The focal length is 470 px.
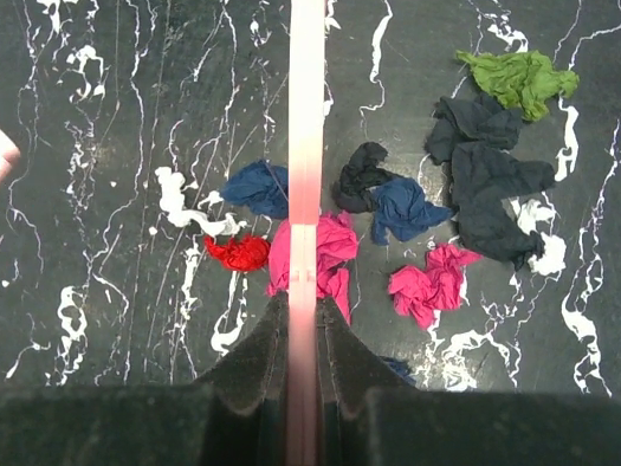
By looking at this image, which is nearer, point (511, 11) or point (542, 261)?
point (542, 261)

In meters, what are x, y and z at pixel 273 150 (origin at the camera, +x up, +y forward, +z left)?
(0.061, 0.350, 0.027)

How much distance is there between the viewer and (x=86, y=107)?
365mm

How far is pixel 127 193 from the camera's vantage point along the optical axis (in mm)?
363

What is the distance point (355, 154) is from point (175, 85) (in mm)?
149

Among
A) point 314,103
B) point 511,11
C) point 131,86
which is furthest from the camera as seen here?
point 131,86

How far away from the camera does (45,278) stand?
1.223ft

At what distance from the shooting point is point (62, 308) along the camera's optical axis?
37.2cm

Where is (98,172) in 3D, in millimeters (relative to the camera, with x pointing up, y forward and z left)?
(48, 365, 167)

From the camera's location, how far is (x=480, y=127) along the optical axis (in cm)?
31.6

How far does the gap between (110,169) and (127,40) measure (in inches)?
3.94

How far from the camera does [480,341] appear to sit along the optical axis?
337mm

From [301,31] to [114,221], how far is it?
284 mm

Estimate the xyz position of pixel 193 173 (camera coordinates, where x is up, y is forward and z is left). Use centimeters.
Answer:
(4.6, 35.7, 9.0)

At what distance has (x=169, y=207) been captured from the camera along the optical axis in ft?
1.171

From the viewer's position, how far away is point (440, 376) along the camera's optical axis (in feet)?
1.119

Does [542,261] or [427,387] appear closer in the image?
[542,261]

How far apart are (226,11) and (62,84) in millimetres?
143

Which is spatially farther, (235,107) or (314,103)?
(235,107)

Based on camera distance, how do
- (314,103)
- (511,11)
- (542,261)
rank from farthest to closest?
(511,11), (542,261), (314,103)

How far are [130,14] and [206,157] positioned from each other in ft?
0.412

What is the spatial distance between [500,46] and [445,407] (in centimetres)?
35.3

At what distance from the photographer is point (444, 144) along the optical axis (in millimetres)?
327
